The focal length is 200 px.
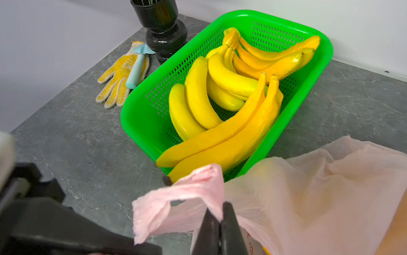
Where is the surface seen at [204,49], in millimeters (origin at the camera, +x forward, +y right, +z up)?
(437, 3, 166)

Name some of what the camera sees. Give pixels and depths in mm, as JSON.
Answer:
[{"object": "green basket", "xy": [134, 118], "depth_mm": 363}]

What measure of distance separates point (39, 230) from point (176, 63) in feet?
1.104

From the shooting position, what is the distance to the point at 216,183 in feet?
0.312

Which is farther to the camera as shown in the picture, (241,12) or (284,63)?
(241,12)

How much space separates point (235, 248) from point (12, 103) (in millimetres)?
687

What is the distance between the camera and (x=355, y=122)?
36.0 cm

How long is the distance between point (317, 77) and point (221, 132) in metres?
0.183

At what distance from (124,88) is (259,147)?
39.0cm

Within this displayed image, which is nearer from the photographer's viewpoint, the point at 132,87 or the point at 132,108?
the point at 132,108

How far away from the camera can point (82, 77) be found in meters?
0.600

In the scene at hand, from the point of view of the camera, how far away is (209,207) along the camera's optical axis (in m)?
0.087

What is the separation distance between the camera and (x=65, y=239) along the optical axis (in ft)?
0.382

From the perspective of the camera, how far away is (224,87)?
1.159ft

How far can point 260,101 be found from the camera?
0.302m

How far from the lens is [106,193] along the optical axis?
40.5cm

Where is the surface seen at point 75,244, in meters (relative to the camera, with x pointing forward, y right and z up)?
(0.117, -0.066, -0.056)

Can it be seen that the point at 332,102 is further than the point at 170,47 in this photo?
No
